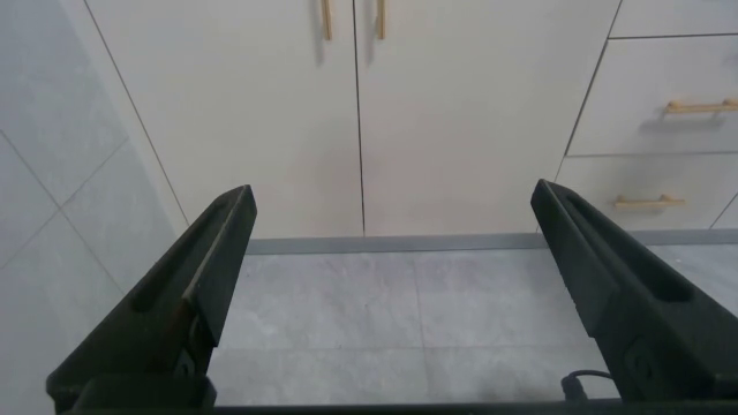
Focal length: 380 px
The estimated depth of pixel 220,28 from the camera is 567 mm.
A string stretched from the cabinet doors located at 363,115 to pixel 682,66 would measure 546 mm.
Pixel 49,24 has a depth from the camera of 517 mm.
